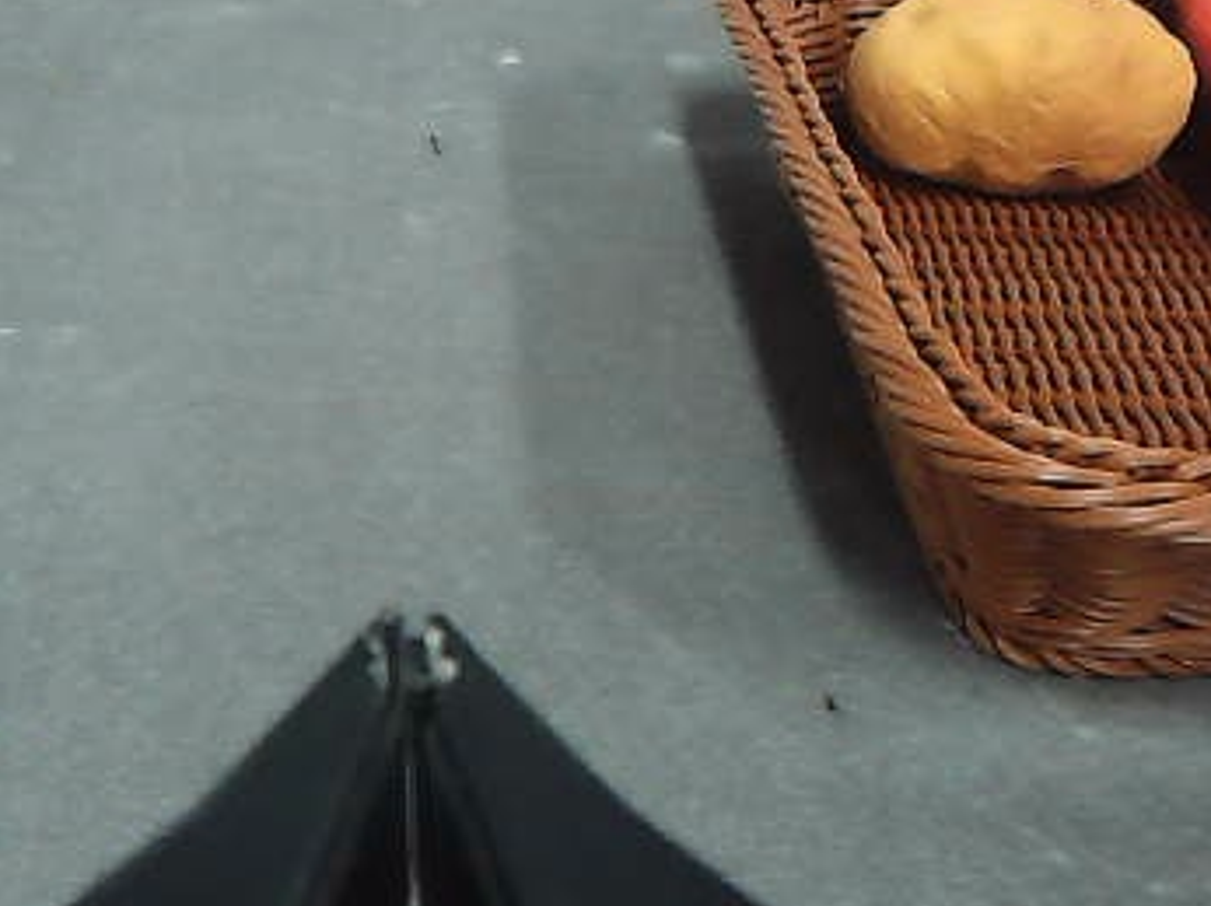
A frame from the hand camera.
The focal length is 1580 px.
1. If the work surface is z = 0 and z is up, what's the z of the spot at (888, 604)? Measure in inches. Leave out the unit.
0.0
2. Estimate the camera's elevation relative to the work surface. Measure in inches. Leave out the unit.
8.2
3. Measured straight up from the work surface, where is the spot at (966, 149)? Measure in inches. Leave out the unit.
1.2
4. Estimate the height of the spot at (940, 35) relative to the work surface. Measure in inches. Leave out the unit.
2.3
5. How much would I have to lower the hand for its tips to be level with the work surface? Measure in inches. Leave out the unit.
4.5
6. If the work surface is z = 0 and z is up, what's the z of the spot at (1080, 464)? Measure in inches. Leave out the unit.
2.5
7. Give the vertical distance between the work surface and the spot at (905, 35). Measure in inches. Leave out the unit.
2.2
